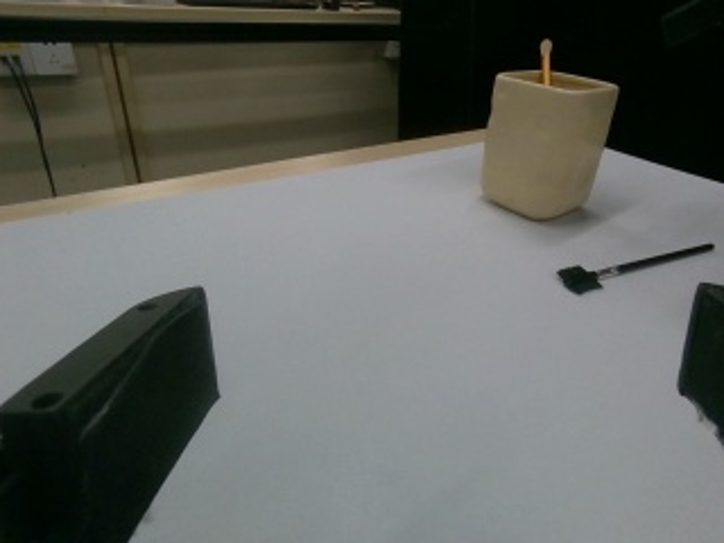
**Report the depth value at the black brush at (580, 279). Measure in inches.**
13.3 inches

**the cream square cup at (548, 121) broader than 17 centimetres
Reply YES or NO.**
NO

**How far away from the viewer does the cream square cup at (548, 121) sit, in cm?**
38.0 centimetres

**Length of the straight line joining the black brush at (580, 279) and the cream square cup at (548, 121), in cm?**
13.0 centimetres

